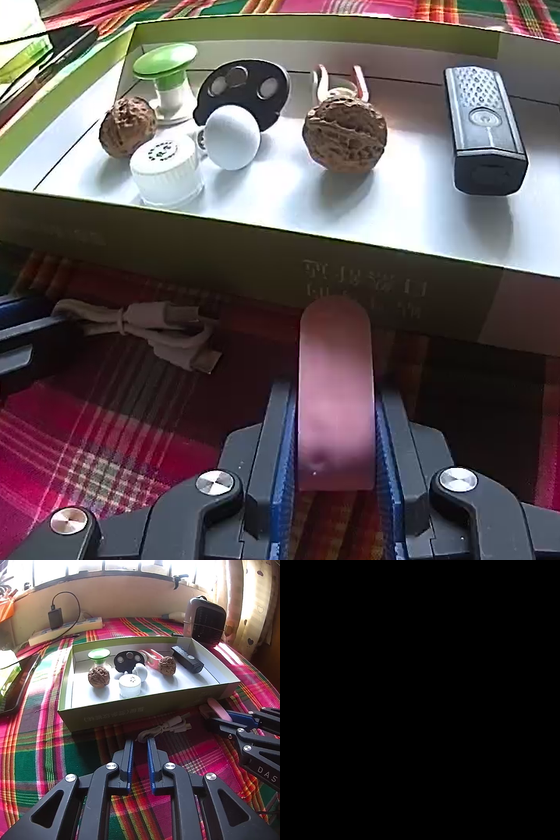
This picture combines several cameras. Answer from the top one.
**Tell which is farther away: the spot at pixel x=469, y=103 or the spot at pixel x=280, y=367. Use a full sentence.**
Between the spot at pixel x=469, y=103 and the spot at pixel x=280, y=367, the more distant from the lens is the spot at pixel x=469, y=103.

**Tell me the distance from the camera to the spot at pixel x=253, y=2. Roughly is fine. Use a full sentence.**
The camera sees the spot at pixel x=253, y=2 at a depth of 33cm.

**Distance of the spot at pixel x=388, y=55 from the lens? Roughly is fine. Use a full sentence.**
The distance from the camera to the spot at pixel x=388, y=55 is 21cm.

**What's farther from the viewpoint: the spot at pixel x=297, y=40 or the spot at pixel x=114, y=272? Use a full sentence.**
When the spot at pixel x=297, y=40 and the spot at pixel x=114, y=272 are compared by camera distance, the farther is the spot at pixel x=297, y=40.

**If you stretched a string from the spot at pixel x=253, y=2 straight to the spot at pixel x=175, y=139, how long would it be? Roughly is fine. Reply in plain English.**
Straight-line distance, the spot at pixel x=253, y=2 to the spot at pixel x=175, y=139: 21cm.

